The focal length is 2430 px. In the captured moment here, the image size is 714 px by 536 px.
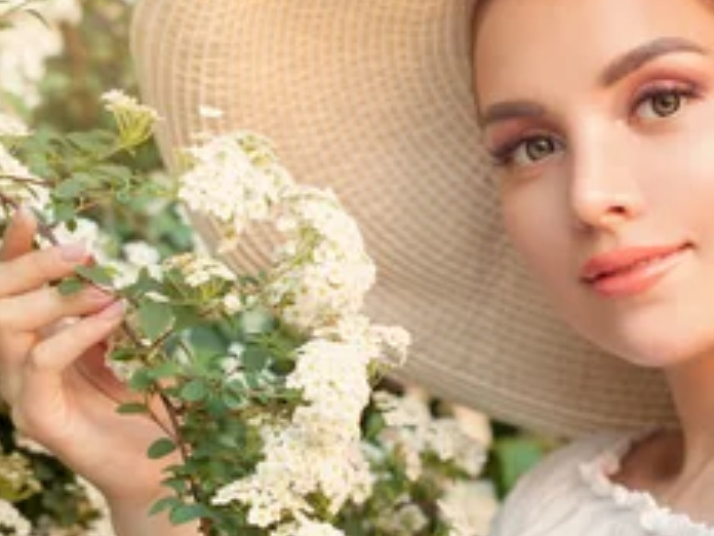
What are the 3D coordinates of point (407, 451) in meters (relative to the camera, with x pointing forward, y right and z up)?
(2.61, 0.05, -0.20)

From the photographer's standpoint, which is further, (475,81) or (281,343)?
(475,81)

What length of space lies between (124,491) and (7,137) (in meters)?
0.39

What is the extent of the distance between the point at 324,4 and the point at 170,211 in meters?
0.44

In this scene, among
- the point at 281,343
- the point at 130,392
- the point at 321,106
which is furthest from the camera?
the point at 321,106

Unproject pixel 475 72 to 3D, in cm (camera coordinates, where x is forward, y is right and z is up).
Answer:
(246, 12, 20)

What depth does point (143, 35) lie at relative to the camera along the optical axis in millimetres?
2550

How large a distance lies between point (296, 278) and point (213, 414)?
0.41 ft

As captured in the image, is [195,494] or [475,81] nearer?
[195,494]

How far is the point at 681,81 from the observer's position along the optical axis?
2251 millimetres

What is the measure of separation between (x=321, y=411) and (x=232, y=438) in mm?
122

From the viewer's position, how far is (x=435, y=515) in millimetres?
2806

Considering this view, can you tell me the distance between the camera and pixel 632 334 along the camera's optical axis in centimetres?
229

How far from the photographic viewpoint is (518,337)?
113 inches

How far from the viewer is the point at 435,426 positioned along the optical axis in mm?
2642

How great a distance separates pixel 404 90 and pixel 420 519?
48cm

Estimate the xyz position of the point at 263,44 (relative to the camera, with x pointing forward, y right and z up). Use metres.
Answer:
(2.61, -0.10, 0.24)

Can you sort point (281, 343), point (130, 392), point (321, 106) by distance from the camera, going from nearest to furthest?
point (281, 343)
point (130, 392)
point (321, 106)

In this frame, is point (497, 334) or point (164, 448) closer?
point (164, 448)

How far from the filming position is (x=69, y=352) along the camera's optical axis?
2084 millimetres

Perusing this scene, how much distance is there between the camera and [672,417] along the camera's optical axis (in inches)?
110

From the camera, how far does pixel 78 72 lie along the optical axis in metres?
3.18

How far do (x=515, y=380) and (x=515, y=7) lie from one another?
2.16 feet
